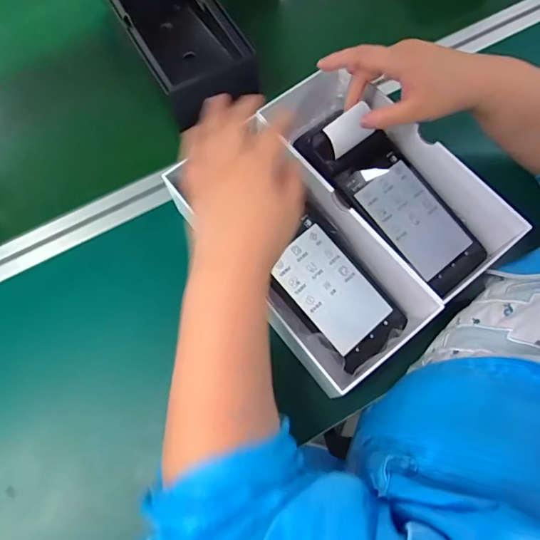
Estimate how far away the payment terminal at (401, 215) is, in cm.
41.8
